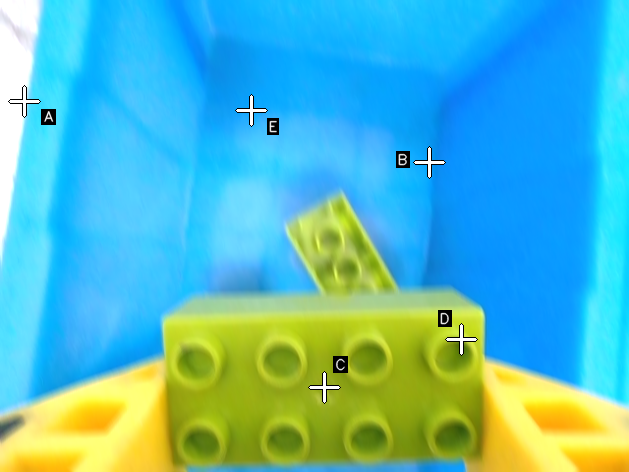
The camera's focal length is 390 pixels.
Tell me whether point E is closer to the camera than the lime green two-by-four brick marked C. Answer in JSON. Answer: {"answer": false}
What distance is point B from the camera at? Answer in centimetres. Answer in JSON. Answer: {"answer_cm": 20.8}
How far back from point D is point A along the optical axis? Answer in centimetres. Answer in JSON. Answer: {"answer_cm": 12.1}
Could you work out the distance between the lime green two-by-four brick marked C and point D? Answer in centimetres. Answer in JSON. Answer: {"answer_cm": 2.7}
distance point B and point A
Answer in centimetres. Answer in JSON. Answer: {"answer_cm": 21.1}
